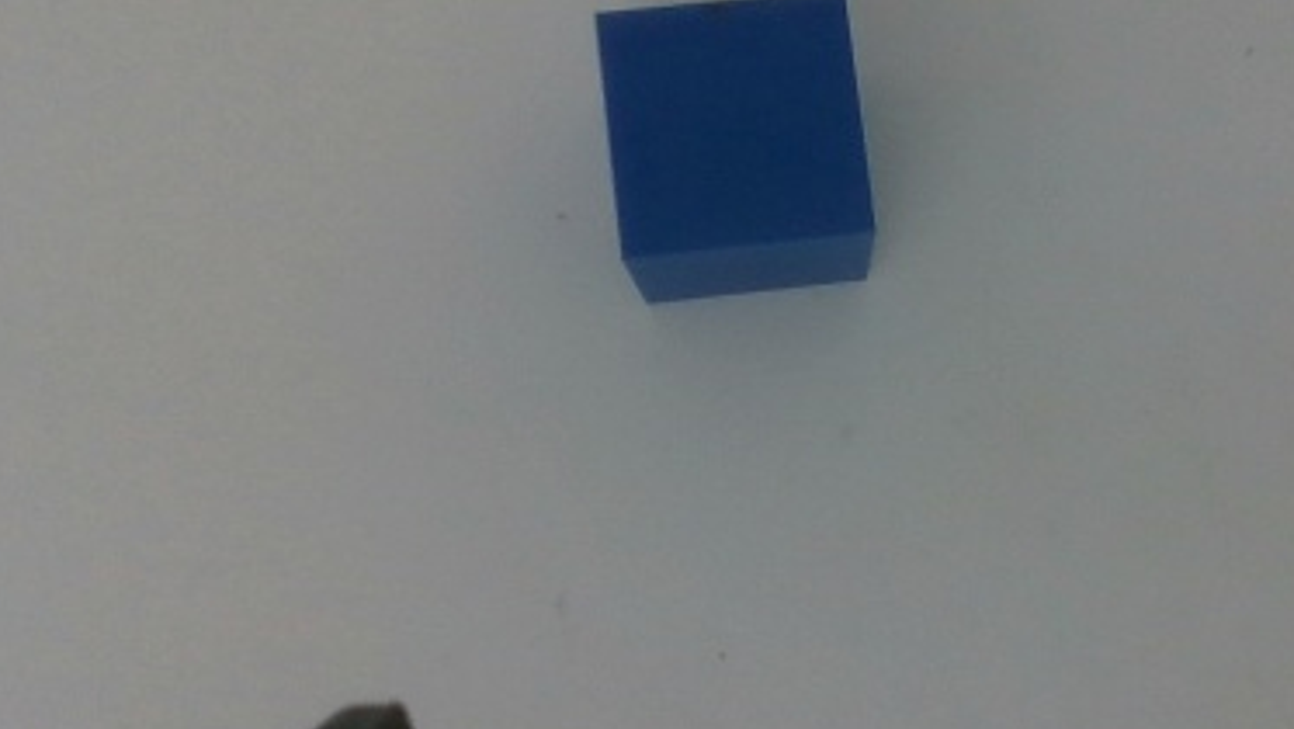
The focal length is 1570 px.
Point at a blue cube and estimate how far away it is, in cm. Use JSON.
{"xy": [733, 88], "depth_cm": 30.9}
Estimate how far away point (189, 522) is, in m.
0.346
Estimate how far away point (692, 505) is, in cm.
35.1
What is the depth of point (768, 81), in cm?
31.0
